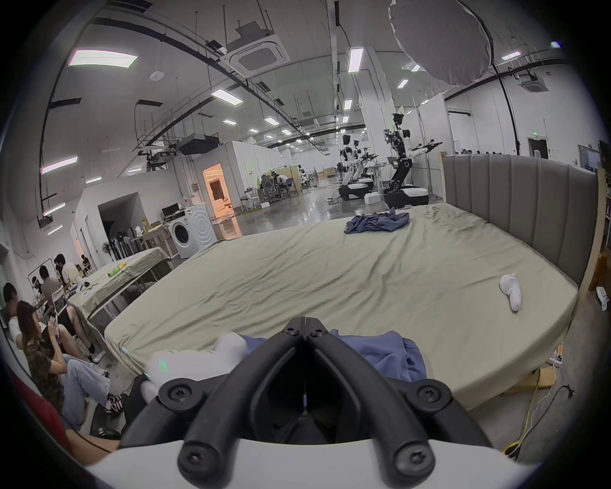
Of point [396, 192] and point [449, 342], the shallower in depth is point [449, 342].
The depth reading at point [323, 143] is 729.3 centimetres.
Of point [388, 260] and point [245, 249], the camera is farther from point [245, 249].
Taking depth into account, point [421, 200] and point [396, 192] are 41.0 centimetres apart.
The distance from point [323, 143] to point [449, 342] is 851.1 centimetres.
